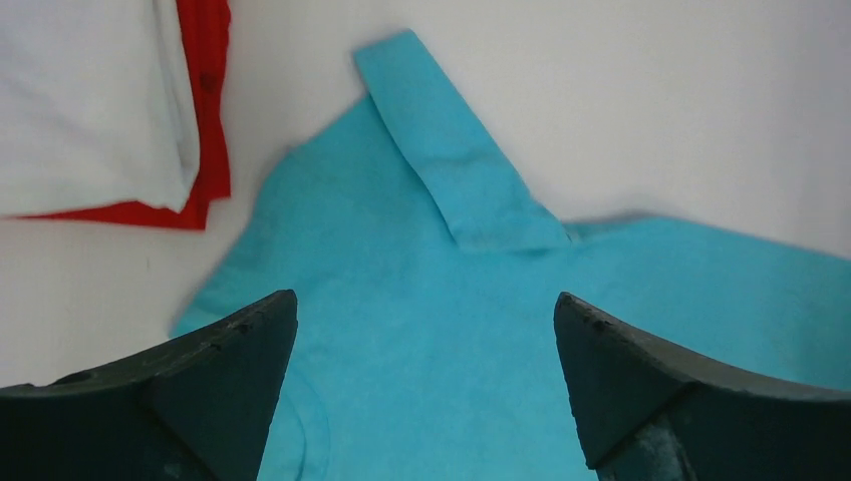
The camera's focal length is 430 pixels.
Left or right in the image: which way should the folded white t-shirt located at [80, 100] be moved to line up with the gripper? Right
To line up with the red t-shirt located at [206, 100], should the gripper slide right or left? Left
